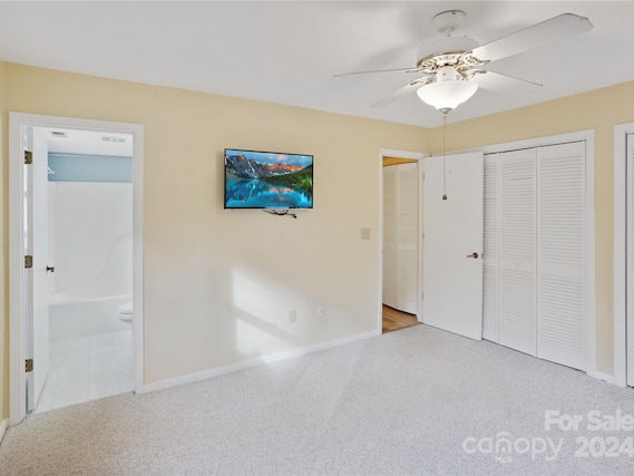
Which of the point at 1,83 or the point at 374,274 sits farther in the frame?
the point at 374,274

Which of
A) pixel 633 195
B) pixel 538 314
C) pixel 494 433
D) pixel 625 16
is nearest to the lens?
pixel 625 16

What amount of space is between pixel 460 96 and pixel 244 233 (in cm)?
199

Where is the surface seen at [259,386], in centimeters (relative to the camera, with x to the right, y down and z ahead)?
(-46, 118, 287)

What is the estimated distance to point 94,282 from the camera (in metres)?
4.56

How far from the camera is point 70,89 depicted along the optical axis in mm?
2431

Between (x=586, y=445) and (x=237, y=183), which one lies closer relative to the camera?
(x=586, y=445)

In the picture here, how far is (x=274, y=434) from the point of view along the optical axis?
225 cm

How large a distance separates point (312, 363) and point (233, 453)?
1.32m

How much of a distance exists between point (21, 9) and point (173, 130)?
116 cm

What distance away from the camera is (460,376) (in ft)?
10.1

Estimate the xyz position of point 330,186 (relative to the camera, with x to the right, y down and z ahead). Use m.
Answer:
(0.13, -0.51, 3.65)

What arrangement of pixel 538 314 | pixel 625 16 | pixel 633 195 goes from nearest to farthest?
1. pixel 625 16
2. pixel 633 195
3. pixel 538 314

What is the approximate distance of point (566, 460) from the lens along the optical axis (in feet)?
6.78

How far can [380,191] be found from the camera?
4.01m

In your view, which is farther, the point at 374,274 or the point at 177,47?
the point at 374,274

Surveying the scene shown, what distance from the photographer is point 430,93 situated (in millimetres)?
1840

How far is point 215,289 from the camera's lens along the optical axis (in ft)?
9.94

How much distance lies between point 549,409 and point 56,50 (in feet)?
13.0

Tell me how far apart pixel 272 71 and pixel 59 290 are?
390 centimetres

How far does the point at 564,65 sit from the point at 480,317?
95.6 inches

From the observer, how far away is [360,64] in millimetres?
2406

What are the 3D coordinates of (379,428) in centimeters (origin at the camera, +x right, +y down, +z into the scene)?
(39, 121, 232)
